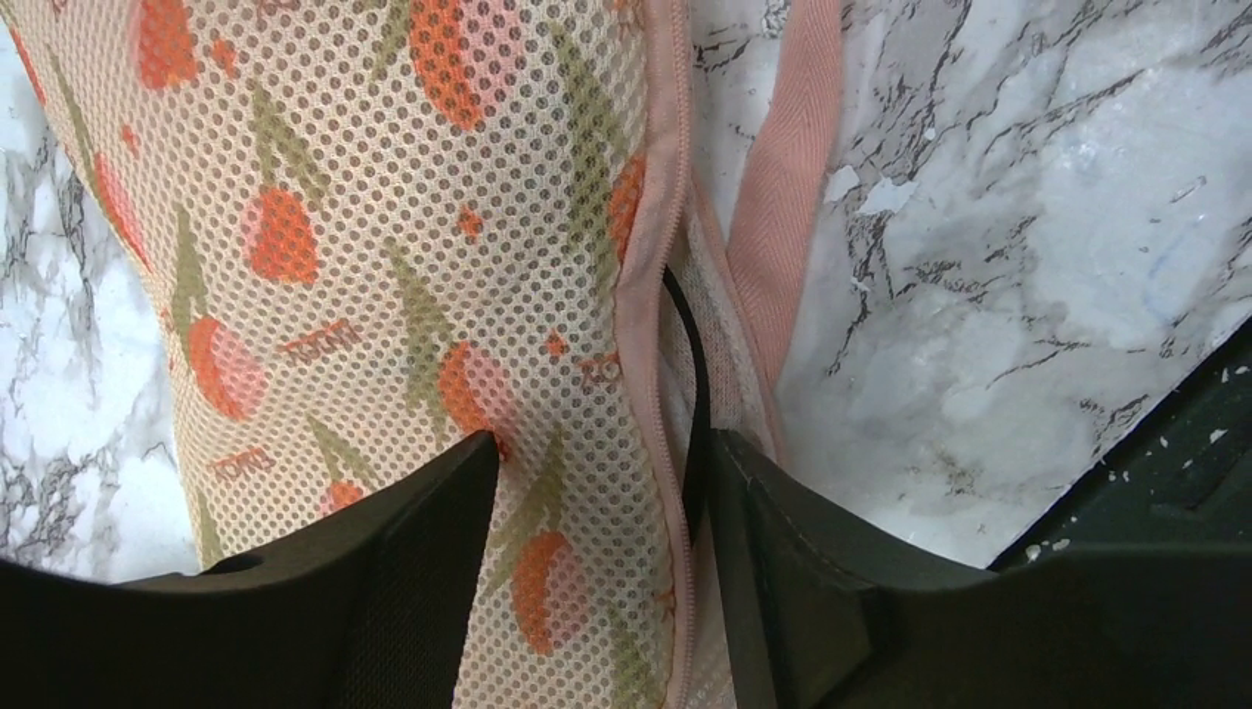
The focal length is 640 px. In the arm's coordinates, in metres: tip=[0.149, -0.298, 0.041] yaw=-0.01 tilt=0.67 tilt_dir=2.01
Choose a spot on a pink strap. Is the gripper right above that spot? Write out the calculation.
Pink strap: at (784, 170)
Spot straight below the gripper: (600, 442)
Gap right in the image: about 0.034 m
Gap up in the image: about 0.061 m
Image right, in the arm's axes = (cos(yaw), sin(yaw)) = (cos(-0.01), sin(-0.01)) = (1.000, -0.010)
Image up, in the arm's axes = (-sin(yaw), cos(yaw)) = (0.010, 1.000)
Move = gap right * image right + gap up * image up = 0.034 * (1.000, -0.010) + 0.061 * (0.010, 1.000) = (0.035, 0.061) m
Goal = tip + move = (0.149, -0.298) + (0.035, 0.061) = (0.184, -0.237) m
Distance to move = sqrt(0.035^2 + 0.061^2) = 0.070 m
Lined up (within 0.02 m)? 0.070 >= 0.02, so no
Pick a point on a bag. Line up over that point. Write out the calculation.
Bag: at (384, 173)
Spot straight below the gripper: (600, 442)
Gap right in the image: about -0.036 m
Gap up in the image: about 0.061 m
Image right, in the arm's axes = (cos(yaw), sin(yaw)) = (cos(-0.01), sin(-0.01)) = (1.000, -0.010)
Image up, in the arm's axes = (-sin(yaw), cos(yaw)) = (0.010, 1.000)
Move = gap right * image right + gap up * image up = -0.036 * (1.000, -0.010) + 0.061 * (0.010, 1.000) = (-0.035, 0.061) m
Goal = tip + move = (0.149, -0.298) + (-0.035, 0.061) = (0.114, -0.237) m
Distance to move = sqrt((-0.035)^2 + 0.061^2) = 0.070 m
Lined up already (within 0.02 m)? 0.070 >= 0.02, so no
